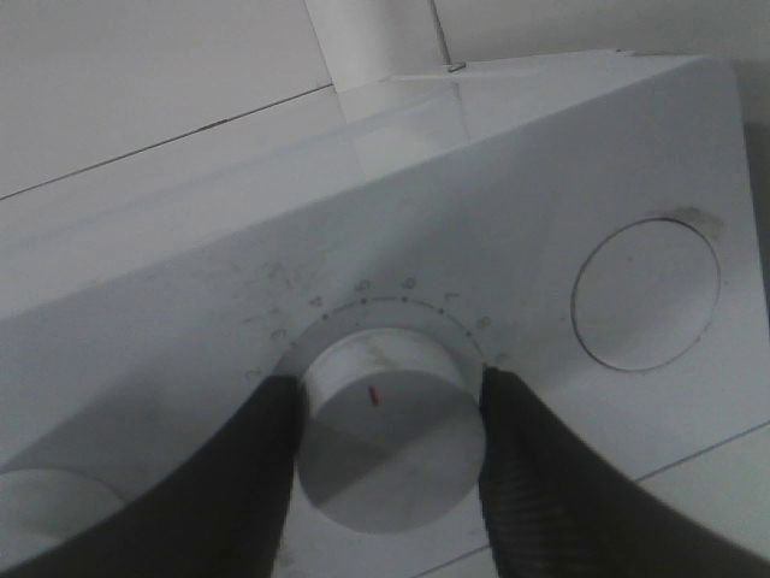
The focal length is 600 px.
**is it lined up with the round button at column 645, row 294 within 1 inch or not
Write 1 for yes and 0 for no.**
0

**find the forward offset of the round button at column 645, row 294 from the fingertips along the tool axis**
approx. 0.8 inches

